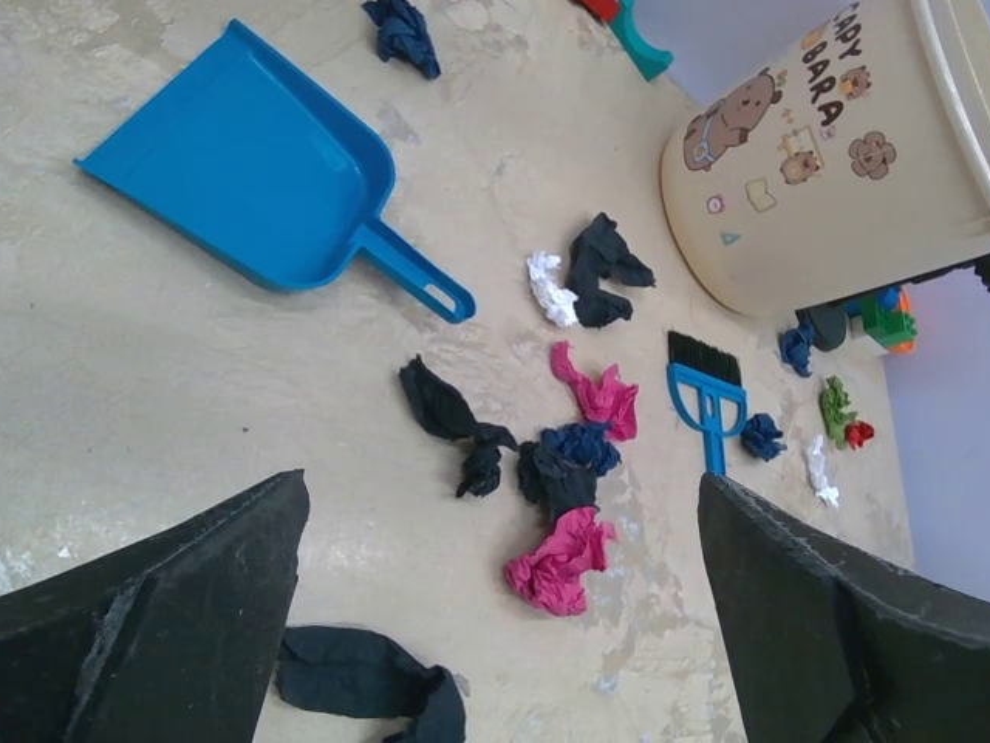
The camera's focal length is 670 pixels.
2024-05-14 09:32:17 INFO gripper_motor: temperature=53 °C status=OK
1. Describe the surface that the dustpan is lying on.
It is a worn, beige surface with scuffs and patches.
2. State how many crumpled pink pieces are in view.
There are two crumpled pink pieces.
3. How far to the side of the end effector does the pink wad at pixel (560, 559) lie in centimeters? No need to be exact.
right 2
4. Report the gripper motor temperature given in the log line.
The gripper motor temperature is 53 °C.
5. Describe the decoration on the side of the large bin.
Brown cartoon animals and dark lettering
